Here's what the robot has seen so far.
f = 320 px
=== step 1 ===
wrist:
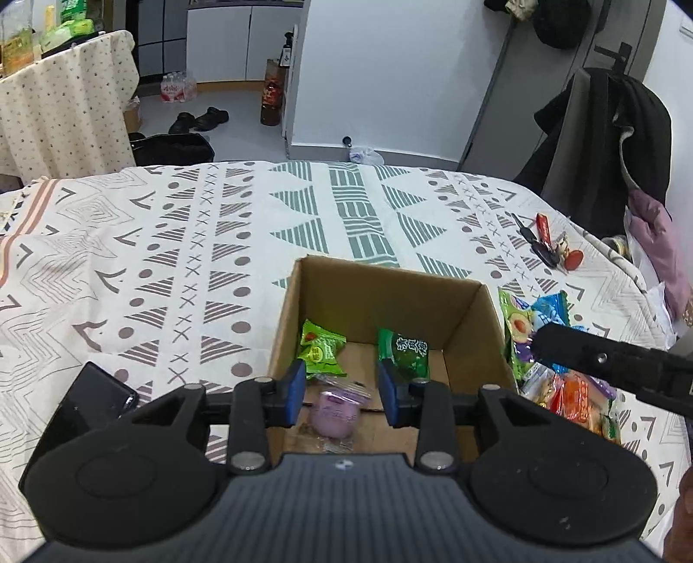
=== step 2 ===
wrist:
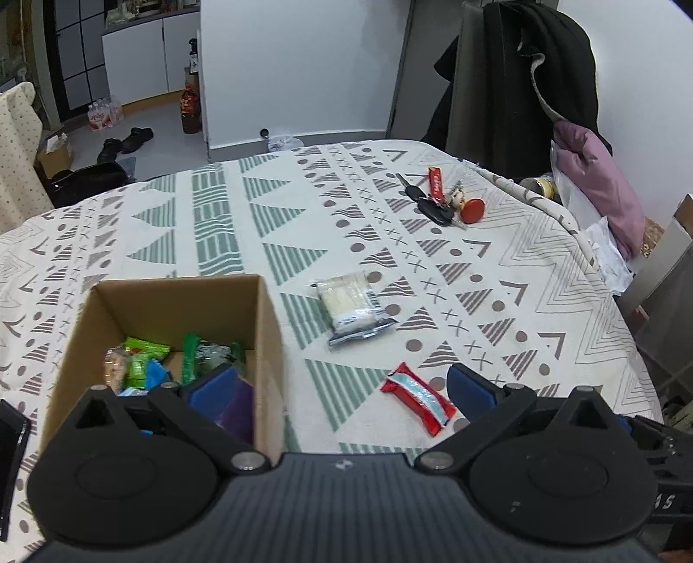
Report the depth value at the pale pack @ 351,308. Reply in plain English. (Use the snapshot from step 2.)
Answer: From where the picture was taken, the pale pack @ 351,308 is about 31.1 cm away.
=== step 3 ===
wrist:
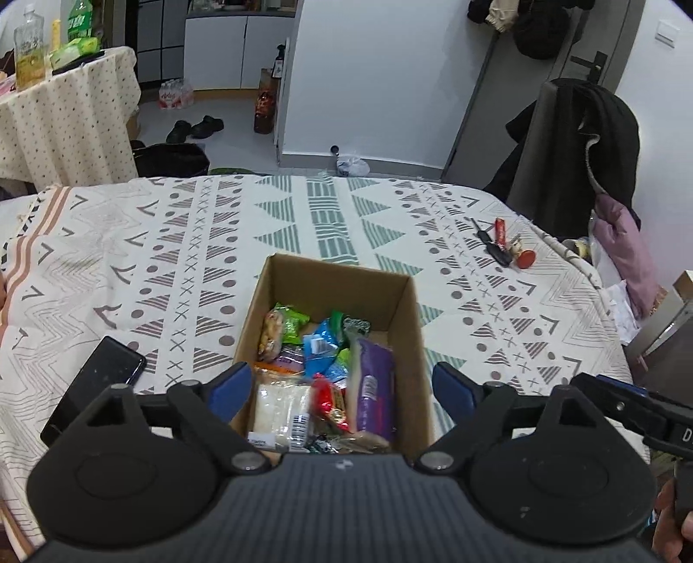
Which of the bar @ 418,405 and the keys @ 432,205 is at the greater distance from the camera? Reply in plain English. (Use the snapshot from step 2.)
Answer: For the bar @ 418,405 versus the keys @ 432,205, the deeper object is the keys.
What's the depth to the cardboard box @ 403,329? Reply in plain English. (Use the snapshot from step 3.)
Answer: The distance between the lens and the cardboard box @ 403,329 is 33.3 cm.
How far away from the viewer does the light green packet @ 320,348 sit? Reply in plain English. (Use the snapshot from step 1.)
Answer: The distance between the lens and the light green packet @ 320,348 is 26.1 cm.
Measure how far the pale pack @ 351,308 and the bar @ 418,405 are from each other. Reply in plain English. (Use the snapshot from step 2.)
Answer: The pale pack @ 351,308 and the bar @ 418,405 are 11.2 cm apart.
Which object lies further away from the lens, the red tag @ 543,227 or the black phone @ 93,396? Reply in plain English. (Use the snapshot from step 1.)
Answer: Comparing how far the red tag @ 543,227 and the black phone @ 93,396 are from the camera, the farther is the red tag.
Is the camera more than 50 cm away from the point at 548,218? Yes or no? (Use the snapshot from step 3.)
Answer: Yes.
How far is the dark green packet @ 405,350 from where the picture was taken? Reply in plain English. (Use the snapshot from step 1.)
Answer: The camera is separated from the dark green packet @ 405,350 by 26.8 cm.
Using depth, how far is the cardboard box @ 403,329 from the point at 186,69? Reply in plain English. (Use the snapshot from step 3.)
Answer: The cardboard box @ 403,329 and the point at 186,69 are 272.7 cm apart.
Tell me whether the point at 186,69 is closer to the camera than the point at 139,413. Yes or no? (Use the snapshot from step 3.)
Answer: No.
